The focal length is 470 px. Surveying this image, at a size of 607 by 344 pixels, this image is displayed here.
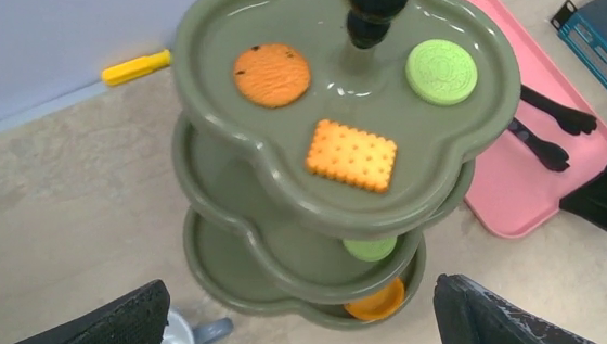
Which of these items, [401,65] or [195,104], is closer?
[195,104]

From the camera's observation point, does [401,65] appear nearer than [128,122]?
Yes

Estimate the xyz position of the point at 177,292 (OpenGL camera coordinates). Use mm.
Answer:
(-125, -120, -462)

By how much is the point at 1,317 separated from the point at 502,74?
0.48 meters

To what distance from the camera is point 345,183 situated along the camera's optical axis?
0.25 metres

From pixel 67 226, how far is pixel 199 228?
0.13 meters

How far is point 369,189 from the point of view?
0.25 meters

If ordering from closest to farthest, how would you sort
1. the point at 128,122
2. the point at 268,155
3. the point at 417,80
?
the point at 268,155, the point at 417,80, the point at 128,122

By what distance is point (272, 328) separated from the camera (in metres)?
0.45

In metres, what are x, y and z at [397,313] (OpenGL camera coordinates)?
(0.096, -0.145, -0.464)

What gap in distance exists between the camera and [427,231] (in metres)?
0.50

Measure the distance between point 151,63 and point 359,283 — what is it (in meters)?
0.38

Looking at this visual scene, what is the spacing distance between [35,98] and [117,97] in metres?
0.09

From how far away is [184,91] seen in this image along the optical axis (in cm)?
25.7

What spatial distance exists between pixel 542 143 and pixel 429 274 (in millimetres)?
210

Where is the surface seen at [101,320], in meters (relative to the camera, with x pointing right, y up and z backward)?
(-0.045, -0.033, -0.104)

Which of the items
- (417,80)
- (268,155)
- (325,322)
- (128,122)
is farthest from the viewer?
(128,122)

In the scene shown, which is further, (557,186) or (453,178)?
(557,186)

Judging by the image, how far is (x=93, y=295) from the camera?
0.46 m

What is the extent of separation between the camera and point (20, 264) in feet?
1.52

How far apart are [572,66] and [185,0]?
498 mm

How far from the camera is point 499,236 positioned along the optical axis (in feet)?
1.66

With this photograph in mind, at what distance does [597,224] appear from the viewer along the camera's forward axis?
0.45m
